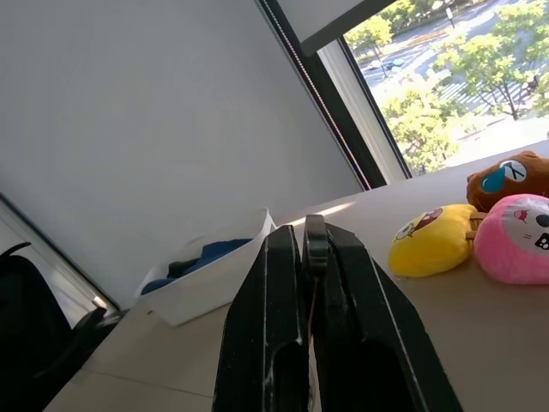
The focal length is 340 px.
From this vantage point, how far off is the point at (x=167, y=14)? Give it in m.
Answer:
0.809 m
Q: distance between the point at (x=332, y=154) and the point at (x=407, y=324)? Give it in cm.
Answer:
77.9 cm
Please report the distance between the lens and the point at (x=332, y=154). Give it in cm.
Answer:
81.6 cm
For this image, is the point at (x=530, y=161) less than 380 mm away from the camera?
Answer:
Yes
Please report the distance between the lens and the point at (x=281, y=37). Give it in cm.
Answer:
71.4 cm
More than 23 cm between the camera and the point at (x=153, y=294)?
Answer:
Yes
